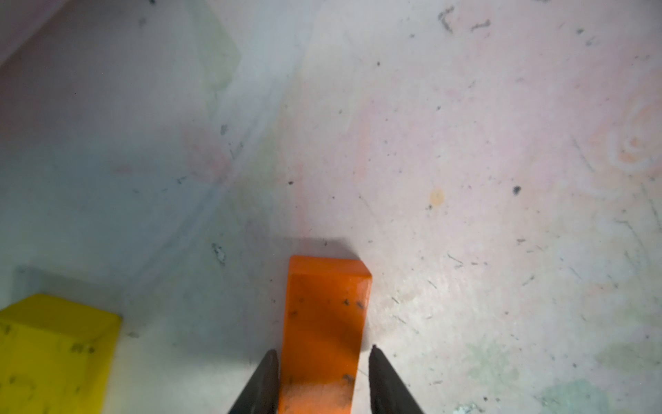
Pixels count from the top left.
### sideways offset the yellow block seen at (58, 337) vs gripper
0.086 metres left.

